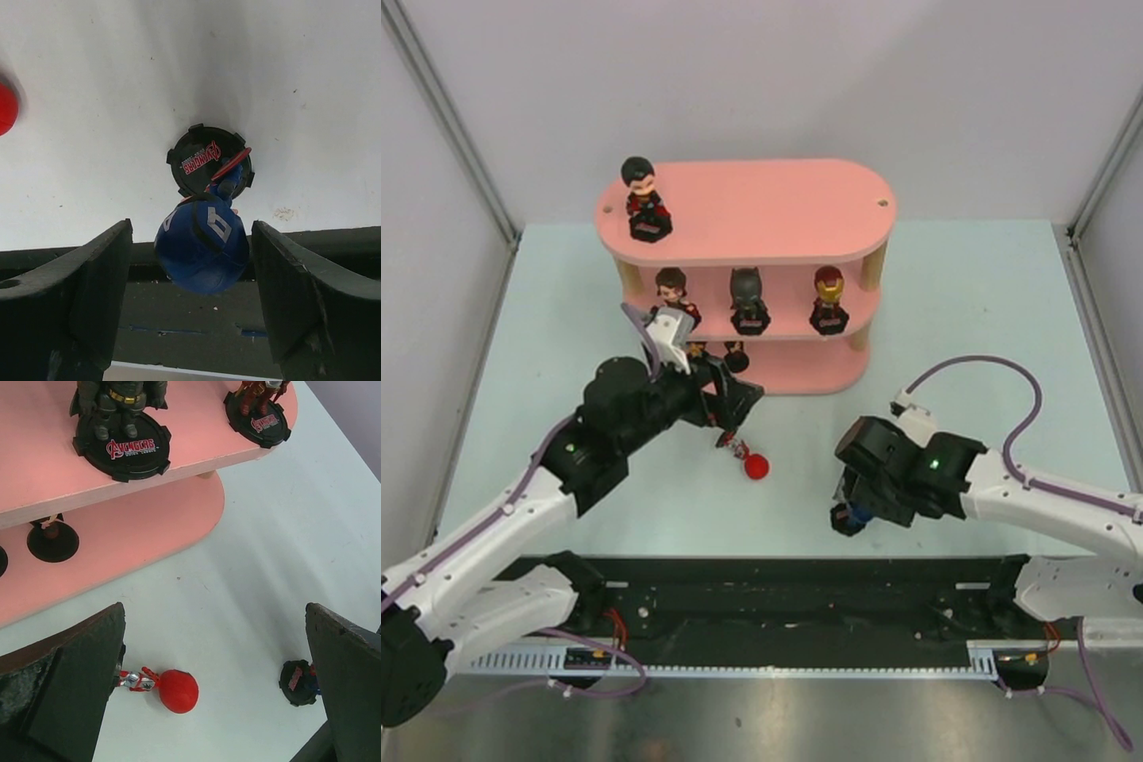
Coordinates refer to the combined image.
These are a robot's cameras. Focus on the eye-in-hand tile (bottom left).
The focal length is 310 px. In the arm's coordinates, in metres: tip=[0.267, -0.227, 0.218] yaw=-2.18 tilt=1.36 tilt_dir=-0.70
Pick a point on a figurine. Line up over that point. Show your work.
Figurine: at (173, 689)
Going straight down, the gripper lands at: (145, 668)
Offset right in the image ~ 0.029 m
Offset up in the image ~ -0.017 m
Image right, in the arm's axes = (cos(yaw), sin(yaw)) = (cos(-2.18), sin(-2.18)) = (-0.572, -0.820)
Image up, in the arm's axes = (-sin(yaw), cos(yaw)) = (0.820, -0.572)
Move = offset right * image right + offset up * image up = 0.029 * (-0.572, -0.820) + (-0.017) * (0.820, -0.572) = (-0.031, -0.014) m
New position = tip + move = (0.267, -0.227) + (-0.031, -0.014) = (0.236, -0.241) m
Length of the move = sqrt((-0.031)**2 + (-0.014)**2) = 0.034 m
Lined up to begin with (within 0.02 m)? 0.034 >= 0.02, so no
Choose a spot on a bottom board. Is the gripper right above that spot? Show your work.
Bottom board: at (135, 528)
Going straight down, the gripper lands at: (145, 668)
Offset right in the image ~ -0.025 m
Offset up in the image ~ 0.155 m
Image right, in the arm's axes = (cos(yaw), sin(yaw)) = (cos(-2.18), sin(-2.18)) = (-0.572, -0.820)
Image up, in the arm's axes = (-sin(yaw), cos(yaw)) = (0.820, -0.572)
Move = offset right * image right + offset up * image up = -0.025 * (-0.572, -0.820) + 0.155 * (0.820, -0.572) = (0.141, -0.068) m
New position = tip + move = (0.267, -0.227) + (0.141, -0.068) = (0.408, -0.295) m
Length of the move = sqrt(0.141**2 + (-0.068)**2) = 0.157 m
Lined up (within 0.02 m)? 0.157 >= 0.02, so no
